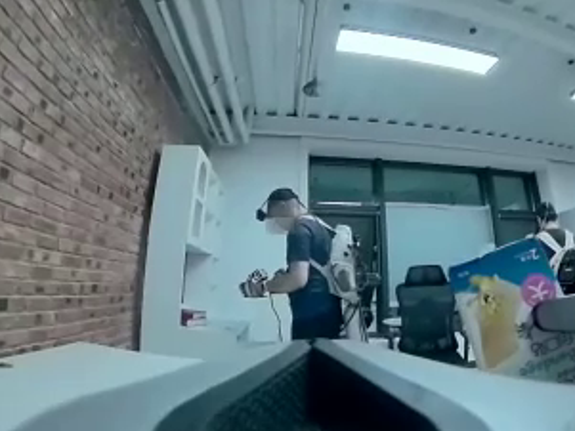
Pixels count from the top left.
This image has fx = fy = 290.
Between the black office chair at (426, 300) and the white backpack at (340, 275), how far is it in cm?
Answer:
About 128.2 centimeters
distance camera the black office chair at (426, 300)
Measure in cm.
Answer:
About 231.8 centimeters
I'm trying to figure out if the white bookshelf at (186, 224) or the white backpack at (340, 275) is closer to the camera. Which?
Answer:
The white backpack
